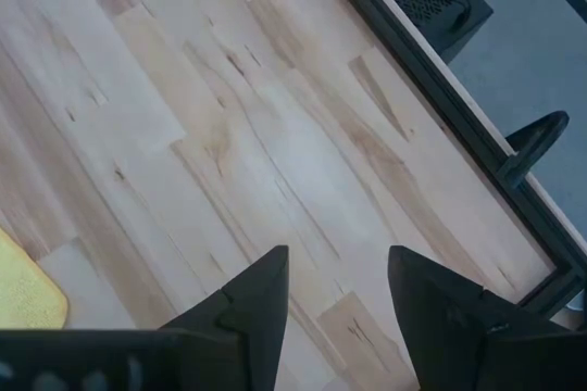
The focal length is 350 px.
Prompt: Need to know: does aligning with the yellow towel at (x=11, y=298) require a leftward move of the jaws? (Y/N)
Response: Y.

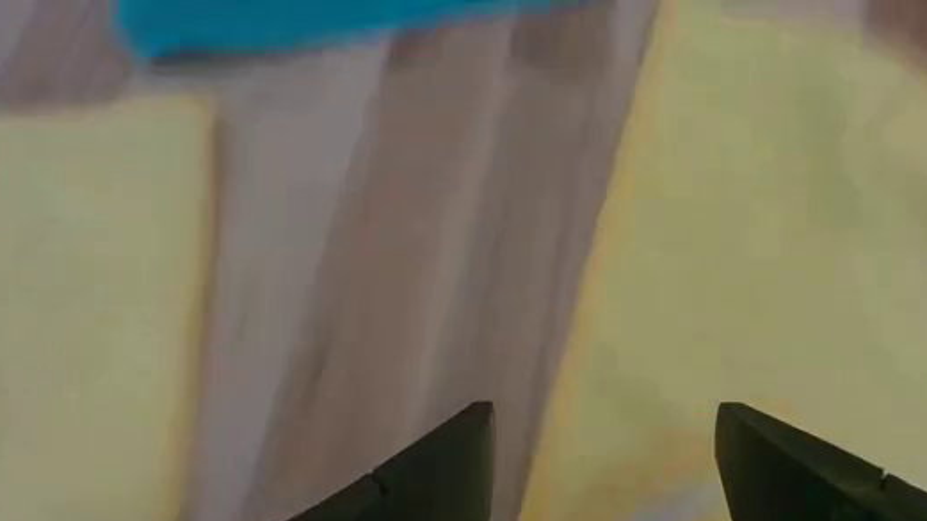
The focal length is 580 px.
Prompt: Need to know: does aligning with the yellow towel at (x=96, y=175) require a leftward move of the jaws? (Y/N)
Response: Y.

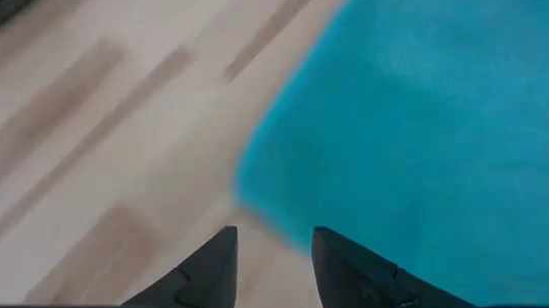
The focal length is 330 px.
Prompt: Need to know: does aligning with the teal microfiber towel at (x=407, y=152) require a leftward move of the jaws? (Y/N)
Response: N.

